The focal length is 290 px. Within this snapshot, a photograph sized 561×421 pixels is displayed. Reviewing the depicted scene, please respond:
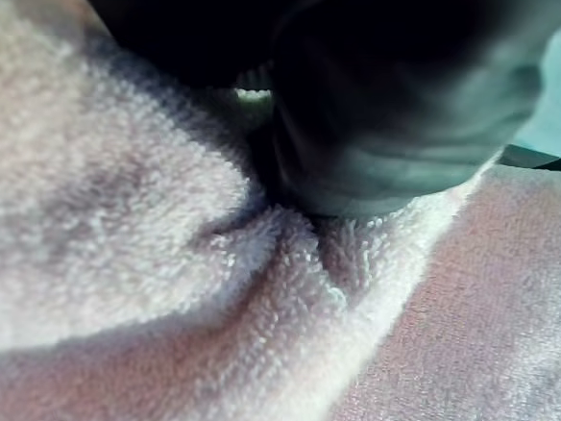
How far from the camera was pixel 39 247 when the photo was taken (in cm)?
7.1

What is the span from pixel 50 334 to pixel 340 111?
0.089m

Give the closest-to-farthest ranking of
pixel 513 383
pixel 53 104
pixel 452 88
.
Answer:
1. pixel 452 88
2. pixel 53 104
3. pixel 513 383

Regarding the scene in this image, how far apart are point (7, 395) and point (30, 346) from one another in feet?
0.047

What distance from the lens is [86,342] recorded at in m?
0.077

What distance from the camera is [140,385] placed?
0.076m

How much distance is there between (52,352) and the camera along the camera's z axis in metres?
0.077

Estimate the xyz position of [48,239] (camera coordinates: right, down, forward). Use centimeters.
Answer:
(-5.6, 0.7, 7.2)

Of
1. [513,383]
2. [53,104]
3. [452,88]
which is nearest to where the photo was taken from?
[452,88]

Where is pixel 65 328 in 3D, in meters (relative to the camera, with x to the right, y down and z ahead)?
(-0.053, 0.029, 0.074)

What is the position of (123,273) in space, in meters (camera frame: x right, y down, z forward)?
(-0.040, 0.016, 0.076)

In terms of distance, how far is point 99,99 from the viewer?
0.077 meters

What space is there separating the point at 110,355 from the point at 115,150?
54 millimetres

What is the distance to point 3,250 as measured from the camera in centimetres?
6.8

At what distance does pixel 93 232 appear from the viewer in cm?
7.5

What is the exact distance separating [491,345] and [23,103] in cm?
16.5

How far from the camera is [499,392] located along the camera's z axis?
0.103m

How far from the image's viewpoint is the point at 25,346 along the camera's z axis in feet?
0.238

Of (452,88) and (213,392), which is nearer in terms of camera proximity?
(452,88)

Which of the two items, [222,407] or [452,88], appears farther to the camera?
[222,407]

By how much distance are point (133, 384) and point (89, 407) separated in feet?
0.037

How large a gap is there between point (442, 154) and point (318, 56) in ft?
0.122

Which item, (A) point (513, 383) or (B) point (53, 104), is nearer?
(B) point (53, 104)
